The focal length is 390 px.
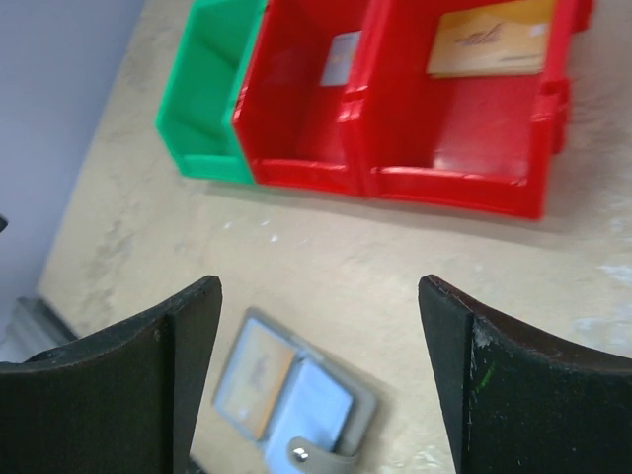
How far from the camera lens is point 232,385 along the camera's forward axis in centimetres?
35.7

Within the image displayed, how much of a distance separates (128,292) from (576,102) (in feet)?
1.683

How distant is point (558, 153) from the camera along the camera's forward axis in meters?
0.255

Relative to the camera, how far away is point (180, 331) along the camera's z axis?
106 mm

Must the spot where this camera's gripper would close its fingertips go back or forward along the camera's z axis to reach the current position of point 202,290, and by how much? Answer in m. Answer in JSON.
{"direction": "back", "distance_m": 0.023}

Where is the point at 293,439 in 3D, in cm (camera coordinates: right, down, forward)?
(-2.1, 14.2, 27.6)

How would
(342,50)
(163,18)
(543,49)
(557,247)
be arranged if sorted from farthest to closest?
(163,18) > (342,50) > (543,49) > (557,247)

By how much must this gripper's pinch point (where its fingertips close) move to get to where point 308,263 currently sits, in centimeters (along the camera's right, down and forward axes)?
(-1.1, 0.3, 20.0)

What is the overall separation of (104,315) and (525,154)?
0.533 m

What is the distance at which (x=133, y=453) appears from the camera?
0.268 ft

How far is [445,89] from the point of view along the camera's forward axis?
1.012 feet

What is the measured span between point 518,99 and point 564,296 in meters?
0.142

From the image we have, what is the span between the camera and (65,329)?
1.900ft

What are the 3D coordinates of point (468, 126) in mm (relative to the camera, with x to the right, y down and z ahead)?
(111, -87, 292)

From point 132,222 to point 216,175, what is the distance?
0.204 metres

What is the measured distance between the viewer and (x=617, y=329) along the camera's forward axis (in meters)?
0.219

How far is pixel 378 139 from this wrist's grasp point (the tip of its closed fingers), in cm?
16.3

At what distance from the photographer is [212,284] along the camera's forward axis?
0.447 feet

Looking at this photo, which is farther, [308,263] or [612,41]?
[308,263]

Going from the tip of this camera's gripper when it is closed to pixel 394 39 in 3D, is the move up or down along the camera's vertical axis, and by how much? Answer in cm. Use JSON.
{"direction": "up", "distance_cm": 16.0}

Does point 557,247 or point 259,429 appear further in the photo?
point 259,429

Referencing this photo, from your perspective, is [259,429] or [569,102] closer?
[569,102]

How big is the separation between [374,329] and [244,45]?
0.339m

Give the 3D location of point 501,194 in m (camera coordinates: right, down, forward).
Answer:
(0.108, -0.029, 0.233)

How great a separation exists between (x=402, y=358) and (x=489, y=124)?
184 millimetres

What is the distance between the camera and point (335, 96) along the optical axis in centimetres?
36.8

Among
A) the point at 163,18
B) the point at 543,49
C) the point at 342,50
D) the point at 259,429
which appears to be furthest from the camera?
the point at 163,18
